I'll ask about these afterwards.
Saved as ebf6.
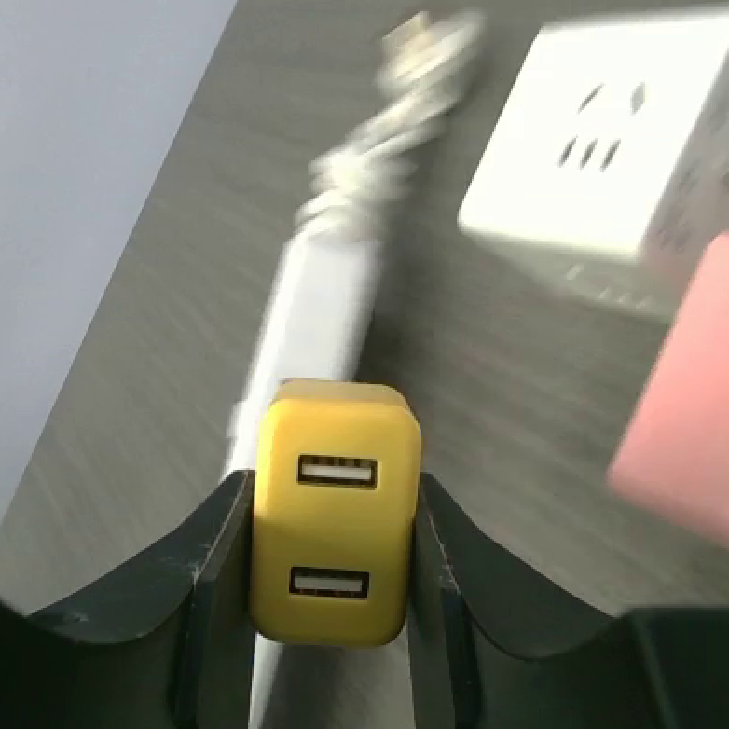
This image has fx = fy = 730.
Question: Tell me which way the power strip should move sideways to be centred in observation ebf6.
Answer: left

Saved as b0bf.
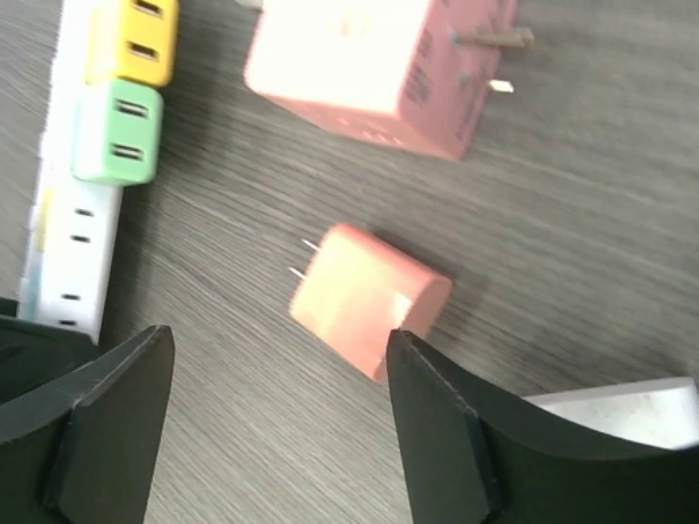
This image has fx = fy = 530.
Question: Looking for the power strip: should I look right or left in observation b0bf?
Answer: left

